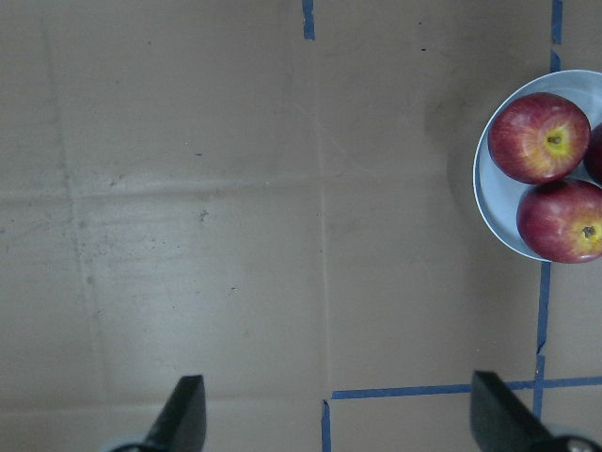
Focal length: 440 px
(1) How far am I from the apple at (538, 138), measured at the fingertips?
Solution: 302 millimeters
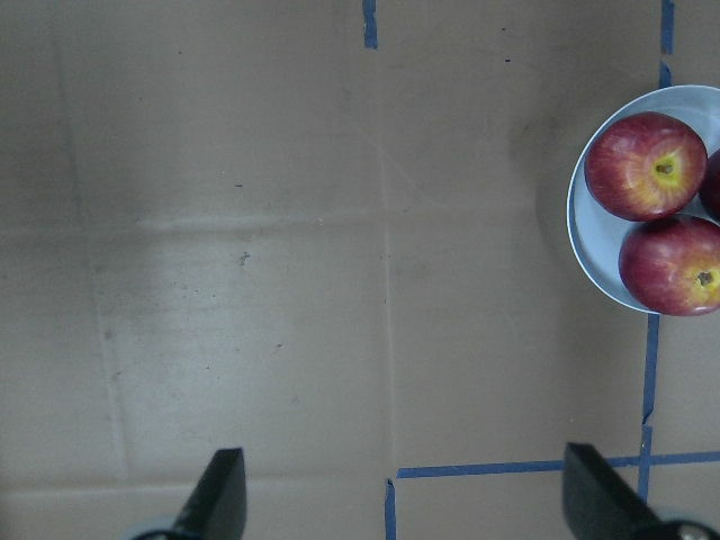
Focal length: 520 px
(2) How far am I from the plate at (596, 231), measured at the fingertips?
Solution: 340 millimeters
